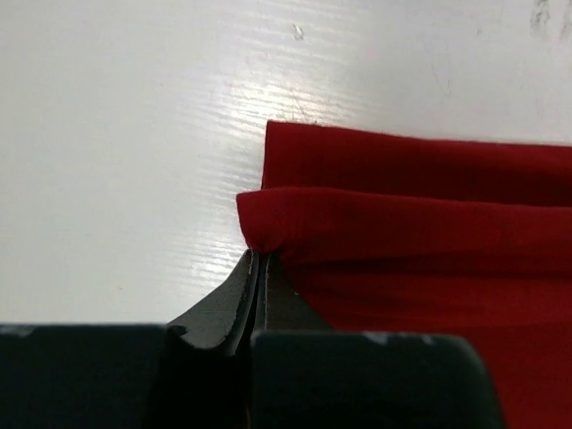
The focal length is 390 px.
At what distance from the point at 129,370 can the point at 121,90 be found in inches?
7.20

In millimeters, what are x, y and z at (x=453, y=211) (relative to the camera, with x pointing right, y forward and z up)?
(72, 168, 1)

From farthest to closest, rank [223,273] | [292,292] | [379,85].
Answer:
1. [223,273]
2. [379,85]
3. [292,292]

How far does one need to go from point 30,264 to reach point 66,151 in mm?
66

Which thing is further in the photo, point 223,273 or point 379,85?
point 223,273

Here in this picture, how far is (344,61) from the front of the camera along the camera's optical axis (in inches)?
6.85

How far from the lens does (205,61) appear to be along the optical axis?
179 millimetres

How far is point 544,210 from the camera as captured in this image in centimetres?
16.6

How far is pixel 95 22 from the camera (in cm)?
18.0

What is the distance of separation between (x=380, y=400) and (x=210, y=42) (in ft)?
0.591

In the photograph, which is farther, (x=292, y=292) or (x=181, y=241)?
(x=181, y=241)

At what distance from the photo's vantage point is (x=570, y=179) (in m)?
0.168

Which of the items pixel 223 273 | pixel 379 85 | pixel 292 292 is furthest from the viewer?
pixel 223 273

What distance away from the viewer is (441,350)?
32mm

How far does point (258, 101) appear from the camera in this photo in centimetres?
18.0

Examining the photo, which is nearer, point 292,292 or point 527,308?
point 292,292

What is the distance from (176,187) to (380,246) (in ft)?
0.333

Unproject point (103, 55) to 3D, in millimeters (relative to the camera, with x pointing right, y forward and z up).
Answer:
(-88, 182, 77)

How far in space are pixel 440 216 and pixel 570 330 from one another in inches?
3.43

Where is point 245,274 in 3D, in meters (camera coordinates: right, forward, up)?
(-0.012, 0.113, -0.018)

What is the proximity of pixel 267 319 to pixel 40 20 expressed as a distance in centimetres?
19.2

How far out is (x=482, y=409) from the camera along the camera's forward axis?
0.029 metres

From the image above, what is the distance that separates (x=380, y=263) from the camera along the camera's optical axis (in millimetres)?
177
